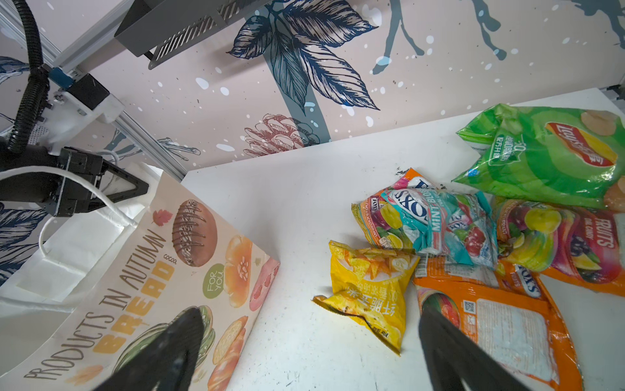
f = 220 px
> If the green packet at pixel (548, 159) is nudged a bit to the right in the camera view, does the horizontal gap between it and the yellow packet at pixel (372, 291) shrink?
No.
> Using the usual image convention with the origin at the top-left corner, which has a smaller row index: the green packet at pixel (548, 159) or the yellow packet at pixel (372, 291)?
The green packet.
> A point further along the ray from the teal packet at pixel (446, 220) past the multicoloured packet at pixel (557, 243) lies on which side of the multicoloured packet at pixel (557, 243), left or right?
Right.
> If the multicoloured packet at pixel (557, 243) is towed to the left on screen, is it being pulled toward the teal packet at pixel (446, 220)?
Yes.
